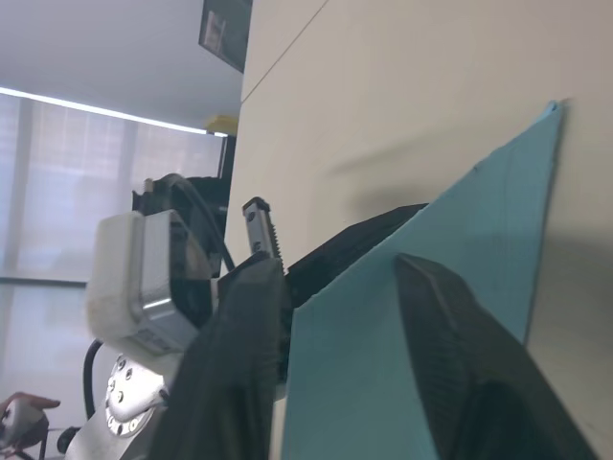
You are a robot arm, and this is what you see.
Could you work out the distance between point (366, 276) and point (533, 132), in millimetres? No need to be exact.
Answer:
74
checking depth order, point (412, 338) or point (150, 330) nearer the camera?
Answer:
point (412, 338)
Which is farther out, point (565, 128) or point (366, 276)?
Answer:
point (565, 128)
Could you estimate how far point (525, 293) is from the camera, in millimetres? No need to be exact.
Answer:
116
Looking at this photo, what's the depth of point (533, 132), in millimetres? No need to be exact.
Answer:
117
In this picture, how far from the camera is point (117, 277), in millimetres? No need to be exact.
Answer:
106
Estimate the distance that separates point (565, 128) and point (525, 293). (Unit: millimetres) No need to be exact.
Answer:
55
